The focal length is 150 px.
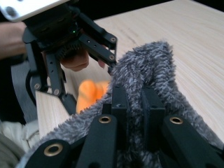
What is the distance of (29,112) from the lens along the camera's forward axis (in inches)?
43.89

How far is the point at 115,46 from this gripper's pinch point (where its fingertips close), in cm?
8.8

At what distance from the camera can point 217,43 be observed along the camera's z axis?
1.220 ft

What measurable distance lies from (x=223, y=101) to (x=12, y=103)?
1.701ft

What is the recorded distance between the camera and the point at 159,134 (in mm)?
71

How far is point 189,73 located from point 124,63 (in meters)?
0.26

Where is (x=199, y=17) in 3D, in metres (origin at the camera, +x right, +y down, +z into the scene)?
(0.281, -0.213, 0.479)

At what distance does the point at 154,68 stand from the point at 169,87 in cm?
1.5

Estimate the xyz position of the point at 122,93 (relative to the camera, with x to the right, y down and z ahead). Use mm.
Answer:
(6, 5, 85)

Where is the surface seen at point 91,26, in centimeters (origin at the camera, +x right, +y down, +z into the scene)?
(-2.4, -6.7, 18.0)

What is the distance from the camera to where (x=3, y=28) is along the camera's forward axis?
0.27 meters

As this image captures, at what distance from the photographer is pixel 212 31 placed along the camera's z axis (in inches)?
16.30

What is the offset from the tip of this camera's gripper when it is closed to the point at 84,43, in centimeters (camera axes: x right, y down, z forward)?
(-4.4, -5.3, 6.5)

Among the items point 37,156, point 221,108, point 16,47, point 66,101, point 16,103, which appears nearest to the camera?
point 37,156

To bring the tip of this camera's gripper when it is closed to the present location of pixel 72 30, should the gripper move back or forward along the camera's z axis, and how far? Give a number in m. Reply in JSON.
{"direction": "forward", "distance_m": 0.061}

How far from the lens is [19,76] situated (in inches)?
56.17

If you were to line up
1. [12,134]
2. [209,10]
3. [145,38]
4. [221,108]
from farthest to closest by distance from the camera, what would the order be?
[209,10] → [145,38] → [12,134] → [221,108]

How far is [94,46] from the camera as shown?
0.18 m

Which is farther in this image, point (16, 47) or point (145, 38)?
point (145, 38)

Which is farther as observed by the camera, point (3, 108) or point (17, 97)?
point (17, 97)

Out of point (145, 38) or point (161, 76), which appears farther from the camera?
point (145, 38)

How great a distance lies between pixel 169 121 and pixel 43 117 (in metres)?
0.25

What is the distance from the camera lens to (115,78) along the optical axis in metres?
0.10

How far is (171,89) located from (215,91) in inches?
9.19

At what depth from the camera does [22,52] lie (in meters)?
0.29

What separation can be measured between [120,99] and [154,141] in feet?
0.09

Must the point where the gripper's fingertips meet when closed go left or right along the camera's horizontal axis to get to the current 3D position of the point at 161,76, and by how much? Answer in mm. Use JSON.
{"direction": "right", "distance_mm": 19}
